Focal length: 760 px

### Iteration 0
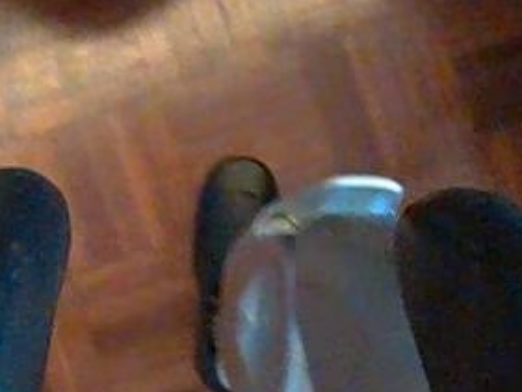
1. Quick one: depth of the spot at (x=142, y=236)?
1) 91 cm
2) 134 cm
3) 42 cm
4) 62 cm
4
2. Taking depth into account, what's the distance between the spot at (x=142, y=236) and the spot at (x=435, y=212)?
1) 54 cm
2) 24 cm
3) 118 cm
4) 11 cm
1
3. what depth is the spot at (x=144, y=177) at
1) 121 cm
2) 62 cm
2

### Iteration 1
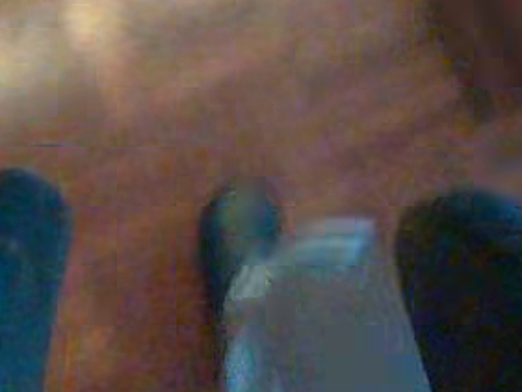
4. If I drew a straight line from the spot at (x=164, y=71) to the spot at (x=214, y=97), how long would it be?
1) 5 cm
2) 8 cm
1
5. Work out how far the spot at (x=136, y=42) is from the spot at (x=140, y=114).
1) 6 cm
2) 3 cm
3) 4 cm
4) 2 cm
1
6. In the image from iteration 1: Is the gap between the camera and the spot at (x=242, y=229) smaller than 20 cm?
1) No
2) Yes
1
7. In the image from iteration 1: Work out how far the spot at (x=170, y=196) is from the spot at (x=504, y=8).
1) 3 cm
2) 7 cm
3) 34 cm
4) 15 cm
3
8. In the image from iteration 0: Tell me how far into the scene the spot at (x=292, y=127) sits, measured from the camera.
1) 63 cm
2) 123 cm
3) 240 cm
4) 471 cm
1
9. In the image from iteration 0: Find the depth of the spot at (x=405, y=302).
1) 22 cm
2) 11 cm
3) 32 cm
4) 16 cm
2
